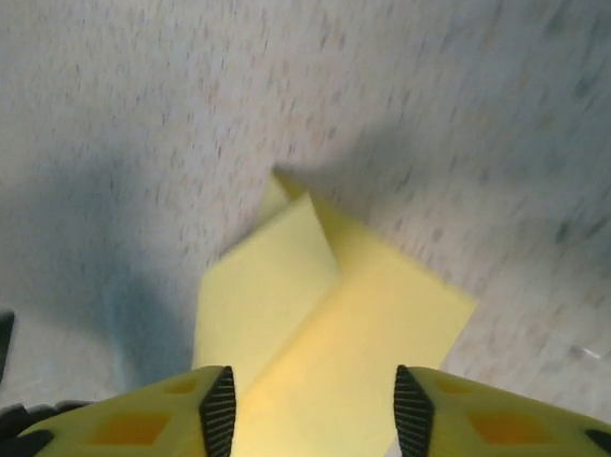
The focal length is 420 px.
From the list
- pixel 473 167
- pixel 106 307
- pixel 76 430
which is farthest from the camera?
pixel 106 307

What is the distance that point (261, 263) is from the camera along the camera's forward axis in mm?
183

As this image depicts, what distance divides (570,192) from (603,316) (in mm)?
33

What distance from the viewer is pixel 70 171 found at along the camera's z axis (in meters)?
0.311

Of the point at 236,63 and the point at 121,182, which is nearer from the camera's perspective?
the point at 236,63

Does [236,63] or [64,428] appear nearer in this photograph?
[64,428]

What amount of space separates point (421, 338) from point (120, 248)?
8.23 inches

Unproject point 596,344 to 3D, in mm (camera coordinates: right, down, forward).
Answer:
(76, 30, 108)

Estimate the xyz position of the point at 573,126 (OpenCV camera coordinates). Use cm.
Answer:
(6.8, -2.6, 10.5)

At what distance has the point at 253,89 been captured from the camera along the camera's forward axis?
177 mm

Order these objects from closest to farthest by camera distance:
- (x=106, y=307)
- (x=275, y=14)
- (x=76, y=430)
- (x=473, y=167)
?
(x=76, y=430) < (x=473, y=167) < (x=275, y=14) < (x=106, y=307)

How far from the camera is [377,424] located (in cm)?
15.7

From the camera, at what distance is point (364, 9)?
13.9 cm

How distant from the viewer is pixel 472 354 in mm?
130

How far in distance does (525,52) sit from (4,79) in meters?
0.432

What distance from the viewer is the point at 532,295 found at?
0.382 feet

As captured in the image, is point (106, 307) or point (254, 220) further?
point (106, 307)

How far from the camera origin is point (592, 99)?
0.102 m

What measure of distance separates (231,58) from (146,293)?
0.152 metres

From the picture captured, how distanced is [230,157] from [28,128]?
26.4cm

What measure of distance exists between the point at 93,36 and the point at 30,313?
11.58 inches

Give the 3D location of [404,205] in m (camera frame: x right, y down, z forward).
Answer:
(0.032, -0.008, 0.139)

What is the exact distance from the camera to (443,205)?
5.11 inches
